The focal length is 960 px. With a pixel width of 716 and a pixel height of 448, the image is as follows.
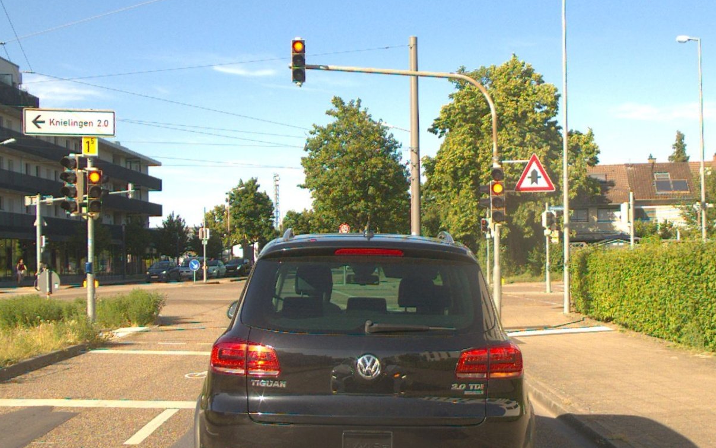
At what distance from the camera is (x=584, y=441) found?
329 inches

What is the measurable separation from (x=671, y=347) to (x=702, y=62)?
62.3 ft

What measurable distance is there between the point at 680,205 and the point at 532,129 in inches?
716

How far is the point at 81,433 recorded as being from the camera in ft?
27.6

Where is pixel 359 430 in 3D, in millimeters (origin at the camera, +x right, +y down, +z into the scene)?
(7, 953, 4616)

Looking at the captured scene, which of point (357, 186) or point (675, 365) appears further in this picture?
point (357, 186)

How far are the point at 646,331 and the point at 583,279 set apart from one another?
178 inches

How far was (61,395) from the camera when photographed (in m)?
10.7

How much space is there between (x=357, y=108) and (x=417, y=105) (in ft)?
57.9

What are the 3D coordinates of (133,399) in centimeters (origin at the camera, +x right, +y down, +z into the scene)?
(-245, 183, 1049)

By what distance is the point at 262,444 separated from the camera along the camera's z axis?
464 cm

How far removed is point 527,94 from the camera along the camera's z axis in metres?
50.6

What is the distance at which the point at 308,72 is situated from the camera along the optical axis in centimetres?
1951

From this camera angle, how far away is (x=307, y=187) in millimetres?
70594

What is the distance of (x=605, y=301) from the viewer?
2040cm

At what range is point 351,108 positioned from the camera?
6983cm

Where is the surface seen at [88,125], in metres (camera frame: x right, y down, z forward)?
(-5.41, -1.89, 19.47)

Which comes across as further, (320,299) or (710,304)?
(710,304)

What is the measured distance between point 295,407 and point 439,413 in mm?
702

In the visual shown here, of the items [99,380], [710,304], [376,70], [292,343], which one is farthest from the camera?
[376,70]

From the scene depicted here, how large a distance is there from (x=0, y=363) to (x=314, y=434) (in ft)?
27.3

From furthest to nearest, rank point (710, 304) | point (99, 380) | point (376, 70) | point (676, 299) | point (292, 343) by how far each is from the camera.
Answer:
point (376, 70)
point (676, 299)
point (710, 304)
point (99, 380)
point (292, 343)

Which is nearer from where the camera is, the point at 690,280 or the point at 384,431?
the point at 384,431
